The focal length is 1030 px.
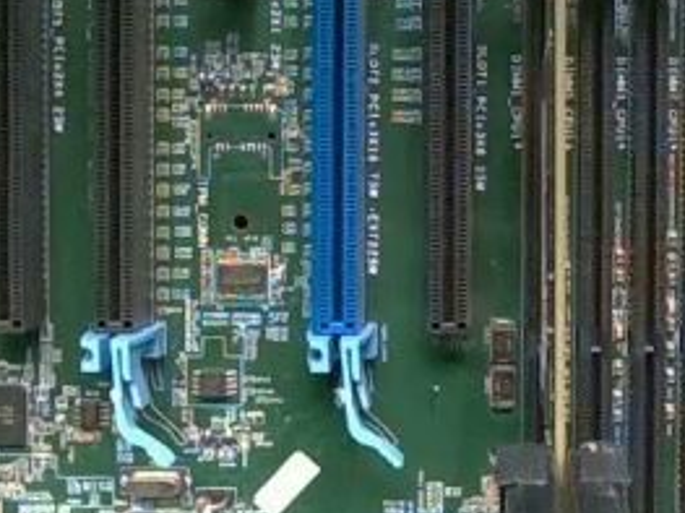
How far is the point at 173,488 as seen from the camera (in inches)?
8.22

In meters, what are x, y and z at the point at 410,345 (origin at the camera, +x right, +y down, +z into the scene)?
(0.014, 0.017, 0.201)

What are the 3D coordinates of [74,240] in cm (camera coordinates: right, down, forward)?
(-5.1, -0.3, 20.7)

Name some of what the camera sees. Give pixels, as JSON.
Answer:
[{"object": "thin ram", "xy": [558, 180]}]

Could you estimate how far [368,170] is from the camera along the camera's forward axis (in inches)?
7.82

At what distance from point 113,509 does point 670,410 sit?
0.110 metres

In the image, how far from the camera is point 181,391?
207 mm

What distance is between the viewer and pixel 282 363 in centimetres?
20.4

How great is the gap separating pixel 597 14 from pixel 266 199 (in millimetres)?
73

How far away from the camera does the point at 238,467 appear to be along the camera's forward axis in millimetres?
207

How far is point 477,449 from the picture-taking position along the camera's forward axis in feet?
0.660

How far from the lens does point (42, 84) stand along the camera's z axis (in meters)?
0.203

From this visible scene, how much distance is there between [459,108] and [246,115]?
0.135ft

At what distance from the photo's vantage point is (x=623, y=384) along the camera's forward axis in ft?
0.638

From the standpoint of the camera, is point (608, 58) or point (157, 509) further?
point (157, 509)

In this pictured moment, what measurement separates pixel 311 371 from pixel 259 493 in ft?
0.101
